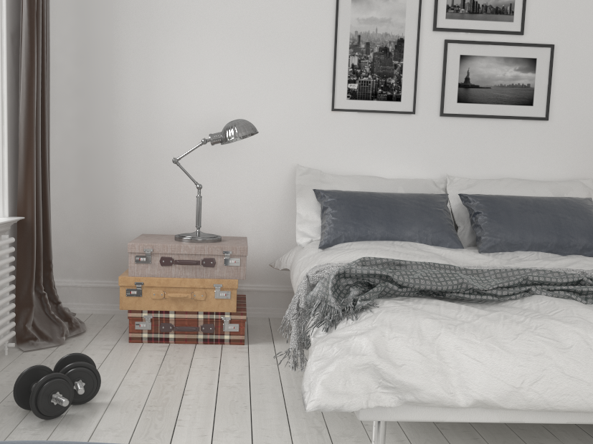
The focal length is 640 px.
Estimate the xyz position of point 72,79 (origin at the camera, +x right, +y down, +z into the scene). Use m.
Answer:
(-1.41, -0.90, 3.98)

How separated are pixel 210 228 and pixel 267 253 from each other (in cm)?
41

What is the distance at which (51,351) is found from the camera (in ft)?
10.5

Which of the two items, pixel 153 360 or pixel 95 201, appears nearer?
pixel 153 360

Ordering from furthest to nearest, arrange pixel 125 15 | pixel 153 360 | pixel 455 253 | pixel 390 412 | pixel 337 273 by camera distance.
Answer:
pixel 125 15
pixel 455 253
pixel 153 360
pixel 337 273
pixel 390 412

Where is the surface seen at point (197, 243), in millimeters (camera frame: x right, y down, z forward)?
(-550, 118, 3514)

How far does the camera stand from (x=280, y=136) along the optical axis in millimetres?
4126

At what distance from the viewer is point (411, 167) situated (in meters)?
4.22

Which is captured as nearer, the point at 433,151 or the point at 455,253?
the point at 455,253

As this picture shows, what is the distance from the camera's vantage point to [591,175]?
4.33 m

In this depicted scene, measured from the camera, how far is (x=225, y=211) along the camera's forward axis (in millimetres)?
4134

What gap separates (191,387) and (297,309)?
61 centimetres

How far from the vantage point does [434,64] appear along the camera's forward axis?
4.17m

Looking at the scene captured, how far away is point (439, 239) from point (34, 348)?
7.37 ft

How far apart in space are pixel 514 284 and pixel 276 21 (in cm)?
243

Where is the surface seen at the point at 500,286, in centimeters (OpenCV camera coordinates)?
(76, 24, 239)

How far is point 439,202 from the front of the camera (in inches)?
148

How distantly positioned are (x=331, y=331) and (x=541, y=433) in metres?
0.93

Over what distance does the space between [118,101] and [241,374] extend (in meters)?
2.00

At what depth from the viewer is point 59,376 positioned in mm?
2365

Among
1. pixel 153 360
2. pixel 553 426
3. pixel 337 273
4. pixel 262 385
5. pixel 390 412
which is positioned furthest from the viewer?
pixel 153 360

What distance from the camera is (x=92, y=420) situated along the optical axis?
2362 millimetres

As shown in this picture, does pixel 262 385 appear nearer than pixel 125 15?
Yes
